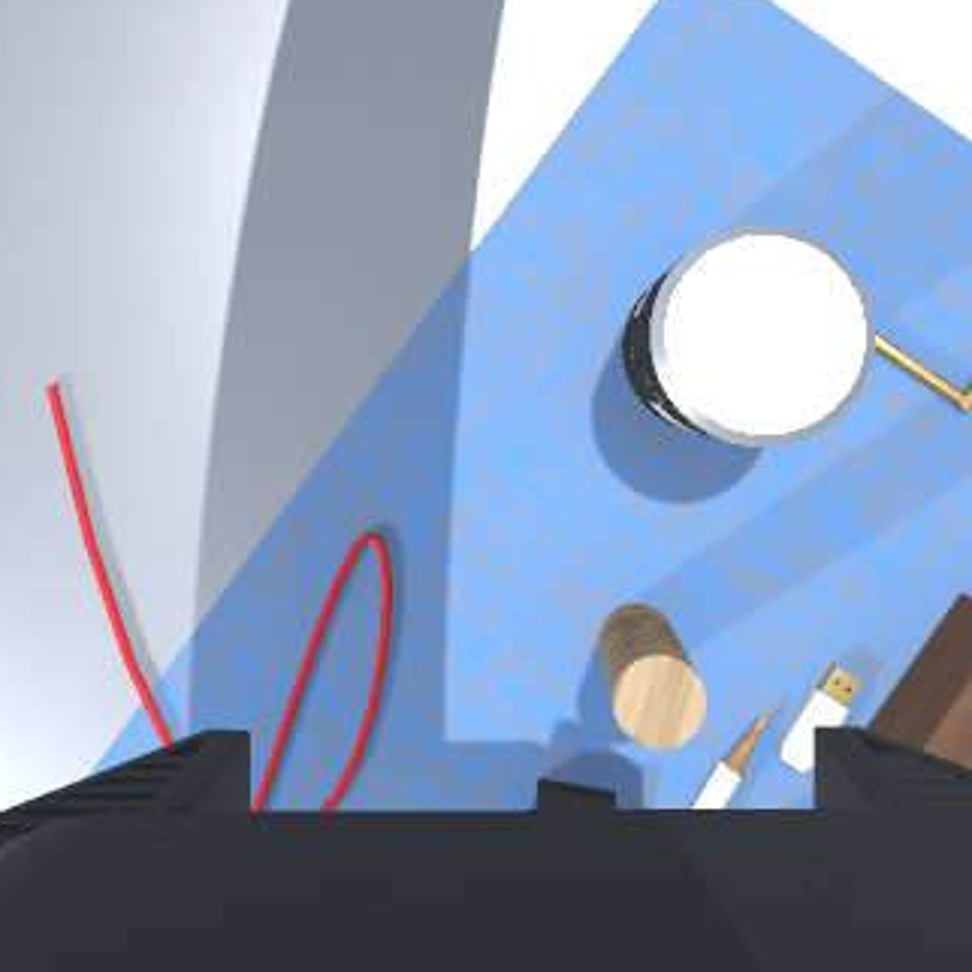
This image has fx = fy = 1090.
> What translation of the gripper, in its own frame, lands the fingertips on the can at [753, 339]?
Right: 6.5 centimeters, then up: 6.4 centimeters, then forward: 16.5 centimeters
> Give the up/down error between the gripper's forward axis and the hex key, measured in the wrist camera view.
Up: 4.9 centimeters
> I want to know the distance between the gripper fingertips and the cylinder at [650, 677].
About 20.8 centimeters
